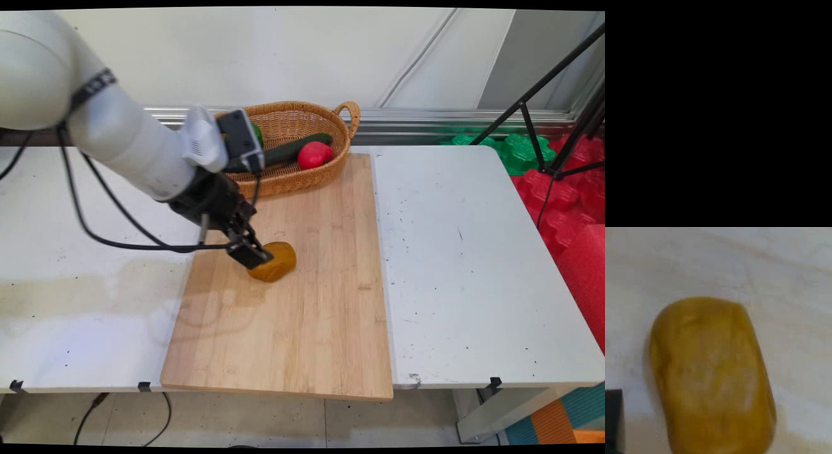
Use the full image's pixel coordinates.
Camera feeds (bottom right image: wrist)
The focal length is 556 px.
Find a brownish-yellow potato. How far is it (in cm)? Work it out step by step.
Location: (713, 384)
Edge pixels: (661, 401), (767, 374)
Size in the image = √((767 − 661)² + (401 − 374)²) = 109 px
Physical size ≈ 5.2 cm
Distance = focal length × physical size ÷ size in the image = 556 × 5.2 ÷ 109 = 26.5 cm
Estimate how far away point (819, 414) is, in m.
0.31
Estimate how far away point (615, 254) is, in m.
0.34
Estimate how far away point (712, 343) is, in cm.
27.0
